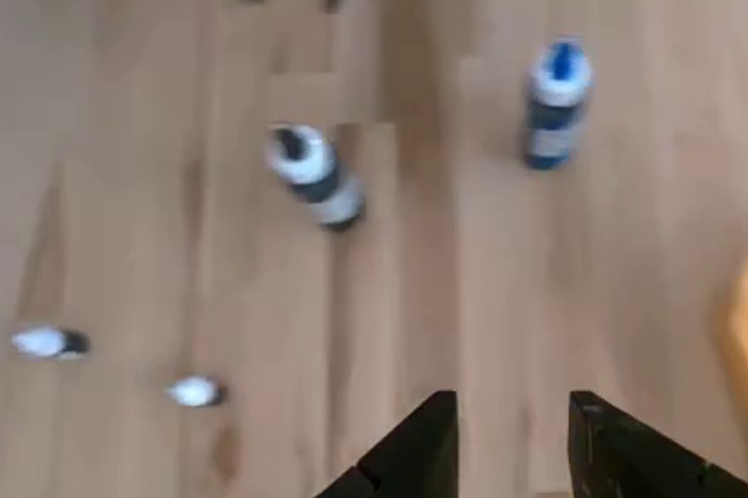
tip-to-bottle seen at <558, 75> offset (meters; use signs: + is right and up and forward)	[+0.039, +0.065, +0.231]
